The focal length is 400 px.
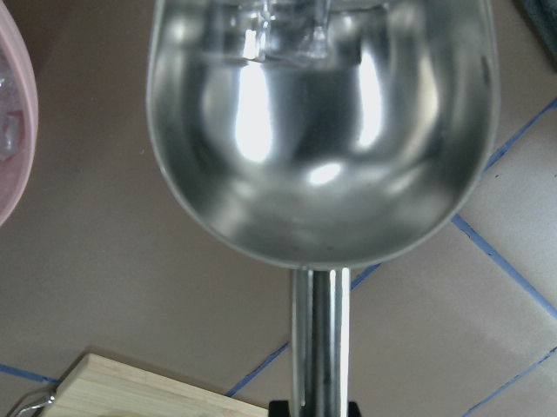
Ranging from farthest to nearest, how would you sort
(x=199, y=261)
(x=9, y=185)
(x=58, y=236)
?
1. (x=199, y=261)
2. (x=58, y=236)
3. (x=9, y=185)

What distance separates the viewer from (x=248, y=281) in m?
0.400

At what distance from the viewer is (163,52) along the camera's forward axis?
0.461 ft

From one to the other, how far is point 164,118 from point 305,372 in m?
0.092

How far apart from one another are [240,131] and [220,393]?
43.6 cm

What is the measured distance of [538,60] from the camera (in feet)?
1.115

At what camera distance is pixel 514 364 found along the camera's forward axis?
609 mm

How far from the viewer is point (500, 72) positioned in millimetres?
337

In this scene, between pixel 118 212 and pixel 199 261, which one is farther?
pixel 199 261

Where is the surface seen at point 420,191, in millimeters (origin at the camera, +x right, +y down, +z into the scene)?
(47, -5, 133)

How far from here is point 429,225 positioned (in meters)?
0.132

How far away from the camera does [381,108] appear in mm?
137

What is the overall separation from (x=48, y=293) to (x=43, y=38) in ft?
0.711

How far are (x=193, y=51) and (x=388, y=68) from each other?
6.7 cm

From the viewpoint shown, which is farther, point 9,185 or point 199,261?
point 199,261

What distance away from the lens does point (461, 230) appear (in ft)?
1.405

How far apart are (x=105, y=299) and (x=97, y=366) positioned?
0.079 metres

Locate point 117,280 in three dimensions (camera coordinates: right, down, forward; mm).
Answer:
(-147, 66, 364)

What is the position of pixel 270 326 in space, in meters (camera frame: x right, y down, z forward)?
(-0.010, 0.131, 0.442)

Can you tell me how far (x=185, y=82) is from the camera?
137mm

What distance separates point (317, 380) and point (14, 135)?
222 millimetres

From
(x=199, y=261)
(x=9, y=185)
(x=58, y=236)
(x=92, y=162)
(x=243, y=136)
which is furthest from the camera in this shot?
(x=199, y=261)
